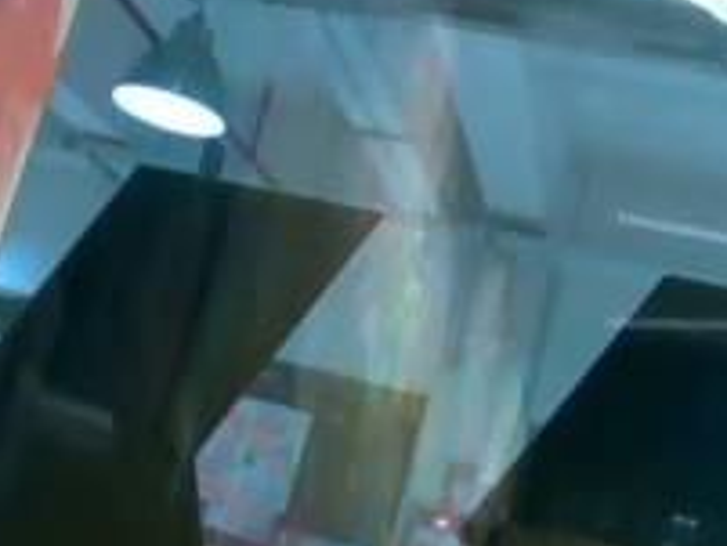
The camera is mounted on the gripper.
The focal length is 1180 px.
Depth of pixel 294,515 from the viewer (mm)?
829

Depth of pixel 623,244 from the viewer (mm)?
821

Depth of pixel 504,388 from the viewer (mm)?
818

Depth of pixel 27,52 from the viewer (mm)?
906

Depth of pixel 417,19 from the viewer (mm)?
876

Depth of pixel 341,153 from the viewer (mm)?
868

